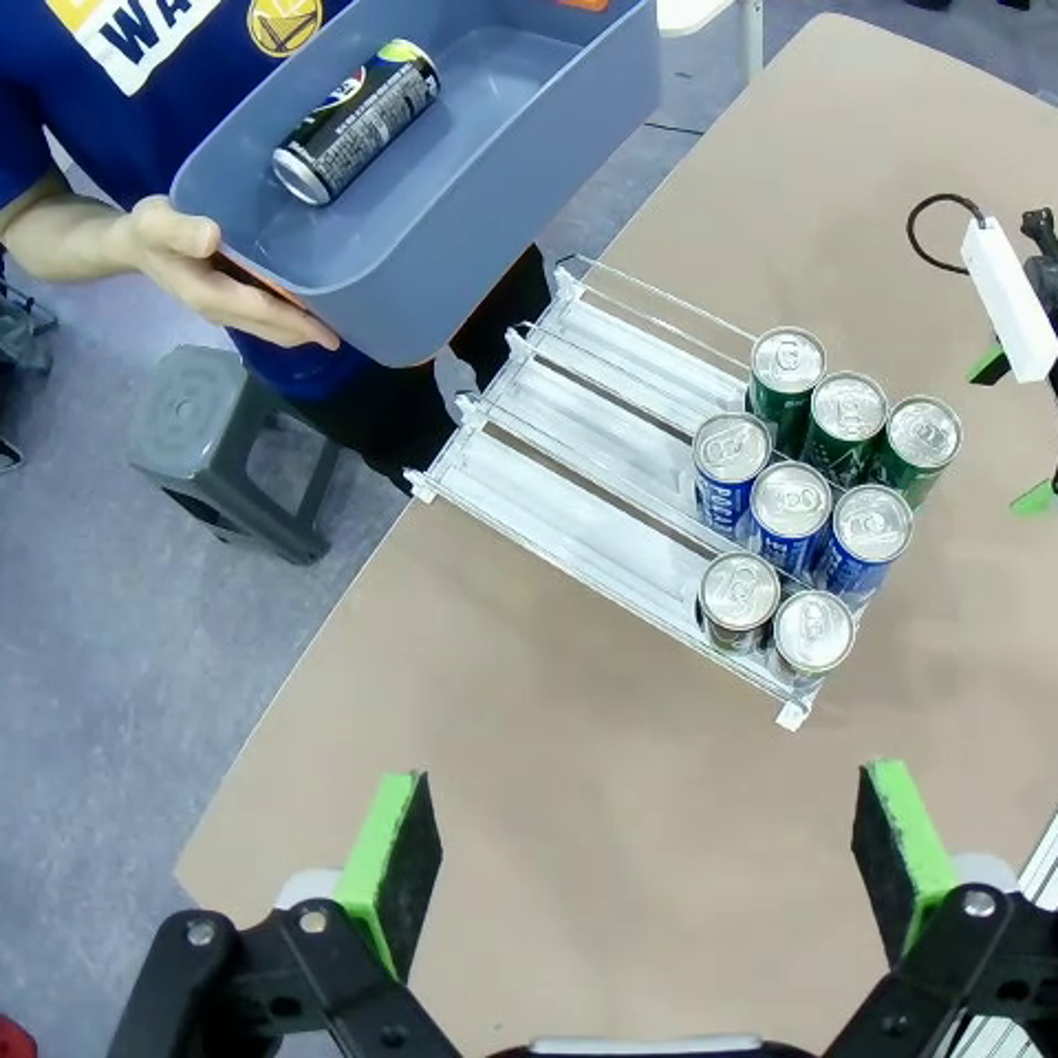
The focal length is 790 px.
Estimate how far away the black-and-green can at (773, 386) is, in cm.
53.5
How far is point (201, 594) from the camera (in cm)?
163.5
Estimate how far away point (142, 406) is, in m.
1.313
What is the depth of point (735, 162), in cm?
74.9
